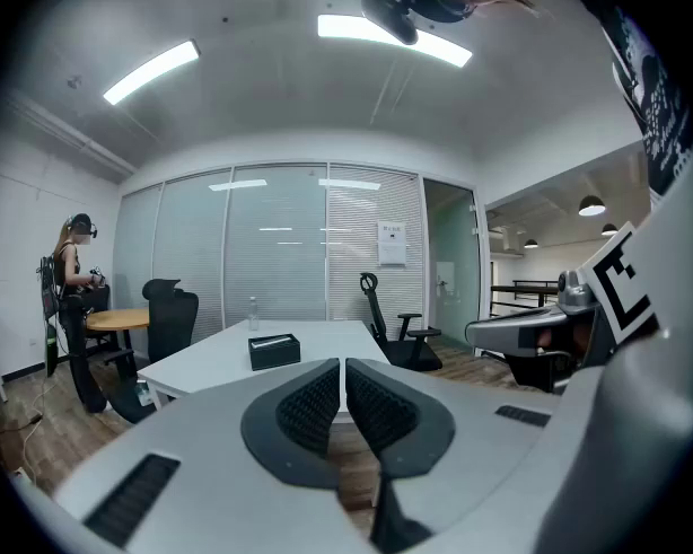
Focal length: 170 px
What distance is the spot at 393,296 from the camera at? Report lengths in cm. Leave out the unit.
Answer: 176.3
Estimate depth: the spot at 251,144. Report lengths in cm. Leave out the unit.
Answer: 158.9
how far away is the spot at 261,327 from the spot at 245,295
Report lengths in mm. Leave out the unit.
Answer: 634
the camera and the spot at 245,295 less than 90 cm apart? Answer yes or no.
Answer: no
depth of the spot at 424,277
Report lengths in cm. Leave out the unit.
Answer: 180.6
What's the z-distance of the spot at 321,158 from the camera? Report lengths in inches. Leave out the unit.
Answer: 65.8
